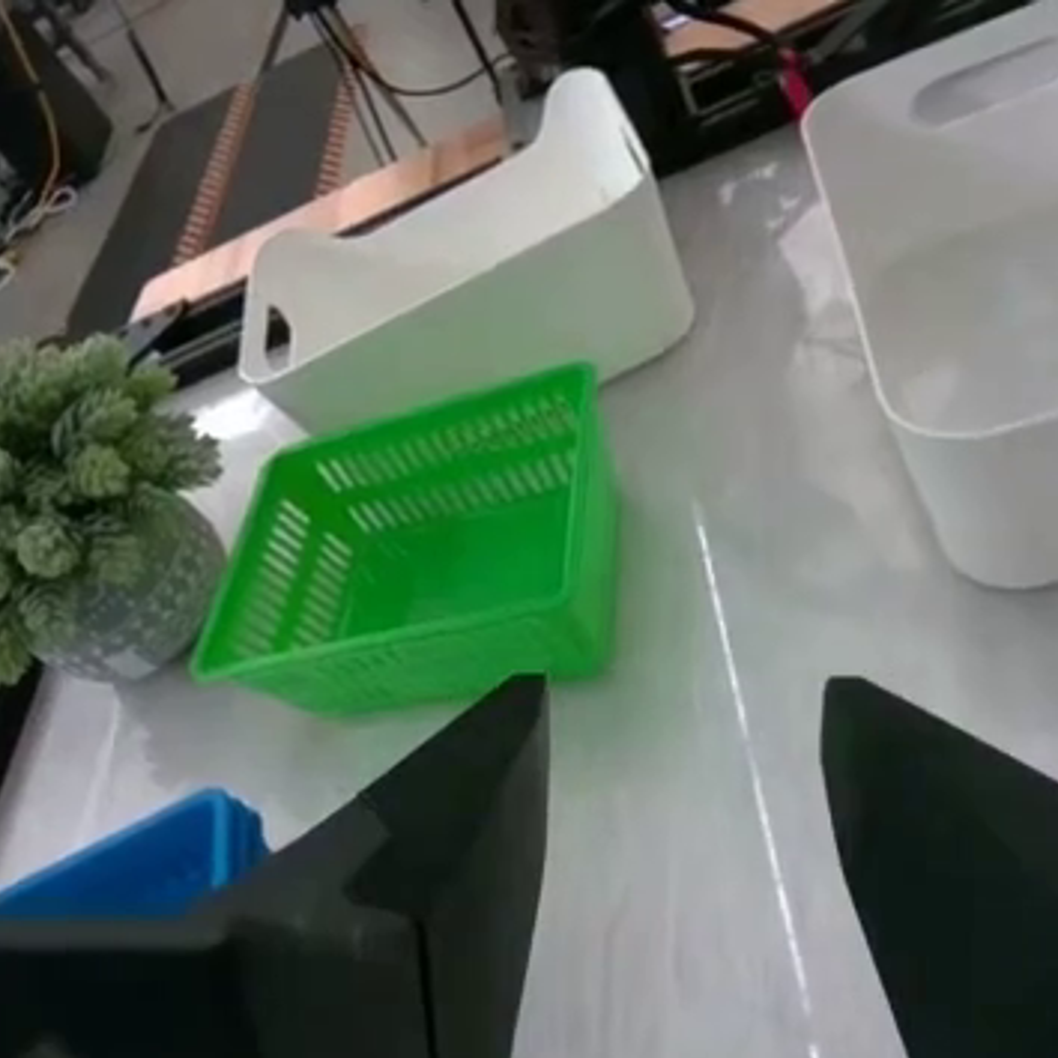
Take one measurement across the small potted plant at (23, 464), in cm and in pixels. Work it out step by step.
Actual size ≈ 13.3 cm
Opposite edges: (23, 345), (23, 667)
Apparent size = 667 − 345 = 322 px
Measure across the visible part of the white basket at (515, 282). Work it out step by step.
Actual size ≈ 18.0 cm
Opposite edges: (276, 400), (655, 189)
Apparent size = √((655 − 276)² + (400 − 189)²) = 434 px
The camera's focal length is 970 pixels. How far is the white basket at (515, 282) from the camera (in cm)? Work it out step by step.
Distance from the camera = focal length × actual size ÷ apparent size = 970 × 18.0 ÷ 434 = 40.2 cm
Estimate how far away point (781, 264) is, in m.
0.44
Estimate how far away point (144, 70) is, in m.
3.74
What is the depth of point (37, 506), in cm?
37.1
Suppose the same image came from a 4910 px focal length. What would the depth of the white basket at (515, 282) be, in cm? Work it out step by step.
Distance from the camera = focal length × actual size ÷ apparent size = 4910 × 18.0 ÷ 434 = 203.6 cm
